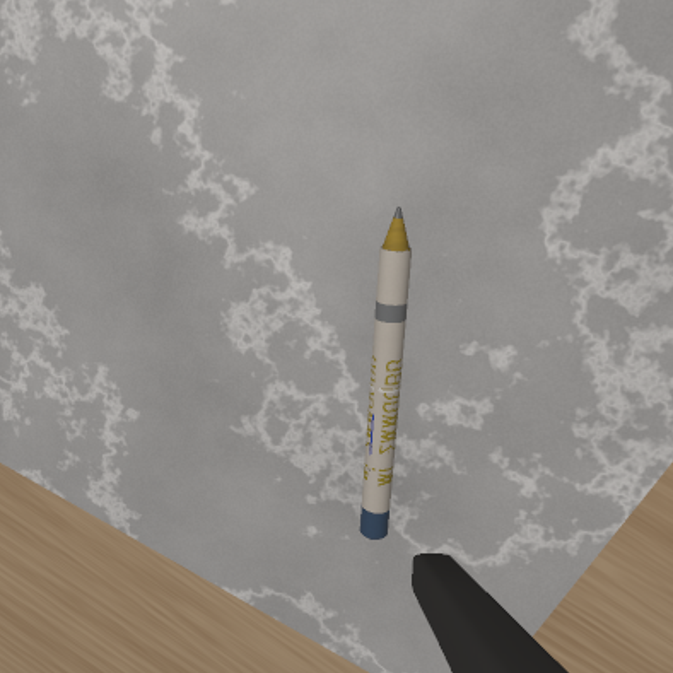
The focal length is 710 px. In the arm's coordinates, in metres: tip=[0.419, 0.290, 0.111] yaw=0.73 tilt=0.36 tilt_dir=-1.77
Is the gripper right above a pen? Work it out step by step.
Pen: pixel (385, 378)
Where the gripper would land: (284, 368)
Gap right in the picture ≈ 0.030 m
Gap up in the picture ≈ 0.005 m
Picture right, in the arm's axes = (cos(yaw), sin(yaw)) = (cos(0.73), sin(0.73)) = (0.745, 0.667)
Picture up, in the arm's axes = (-sin(yaw), cos(yaw)) = (-0.667, 0.745)
Move = gap right · picture right + gap up · picture up = 0.030 · (0.745, 0.667) + 0.005 · (-0.667, 0.745) = (0.019, 0.024) m
Target = tip + move = (0.419, 0.290) + (0.019, 0.024) = (0.438, 0.314) m
Distance to move = √(0.019² + 0.024²) = 0.031 m
Lined up (within 0.02 m)? 0.031 ≥ 0.02, so no
